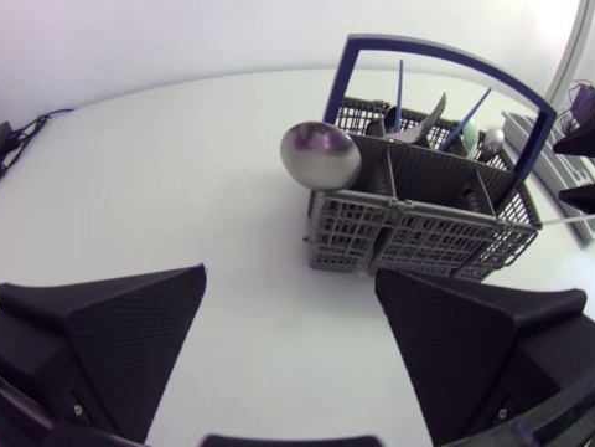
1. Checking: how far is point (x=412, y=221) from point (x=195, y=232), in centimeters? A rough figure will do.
22
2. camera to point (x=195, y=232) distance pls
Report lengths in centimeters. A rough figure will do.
30
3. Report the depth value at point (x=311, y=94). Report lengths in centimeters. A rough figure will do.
51
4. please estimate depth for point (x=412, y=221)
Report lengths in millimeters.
223
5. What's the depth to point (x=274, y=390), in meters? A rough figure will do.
0.21
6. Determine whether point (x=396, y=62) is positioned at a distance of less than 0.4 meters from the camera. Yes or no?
no
